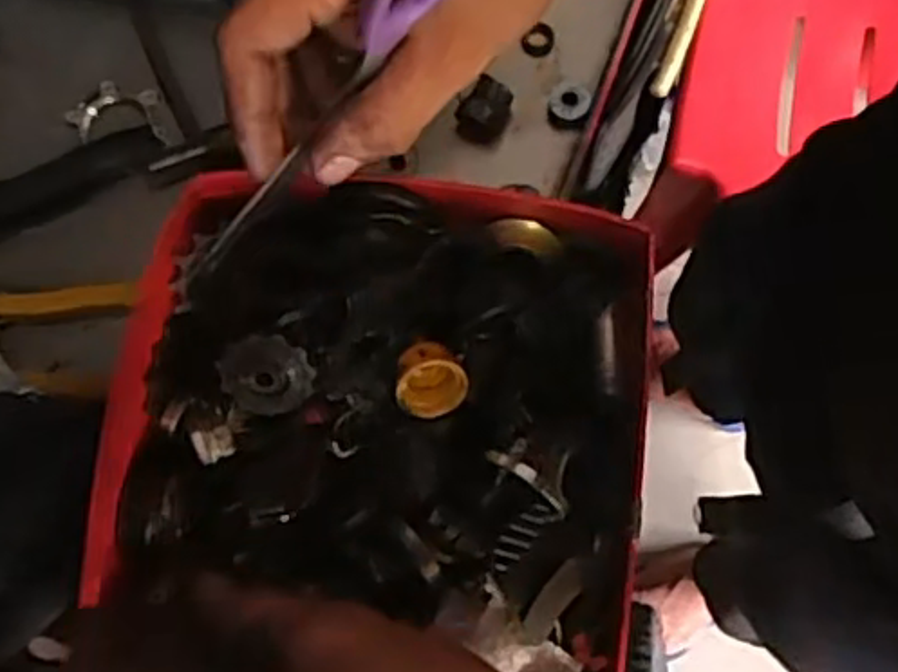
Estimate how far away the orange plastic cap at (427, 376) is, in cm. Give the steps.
Edges: (431, 341), (431, 420)
Real size: about 3.1 cm
Size in the image = 420 - 341 = 79 px
Focal length: about 1010 px
Distance from the camera = focal length * real size / size in the image = 1010 * 3.1 / 79 = 39.6 cm
